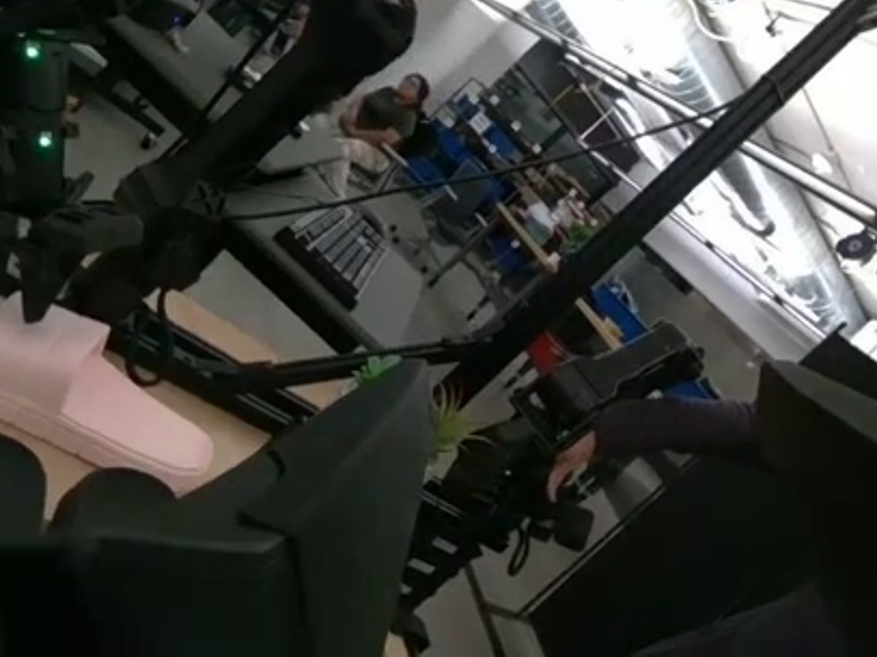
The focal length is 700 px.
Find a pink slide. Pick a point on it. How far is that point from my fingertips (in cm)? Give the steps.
Where the fingertips would meet: at (607, 397), depth ~ 11.0 cm
Pink slide: at (26, 373), depth ~ 49.0 cm
Forward = object depth - fingertip depth = 49.0 - 11.0 = 38.0 cm
Right of the fingertips ~ -37.6 cm
Down from the fingertips ~ 5.0 cm
Distance = sqrt(forward**2 + right**2 + down**2) = sqrt(38.0**2 + (-37.6)**2 + 5.0**2) = 53.7 cm
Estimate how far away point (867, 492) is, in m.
0.079
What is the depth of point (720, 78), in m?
4.783
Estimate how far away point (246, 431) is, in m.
0.721
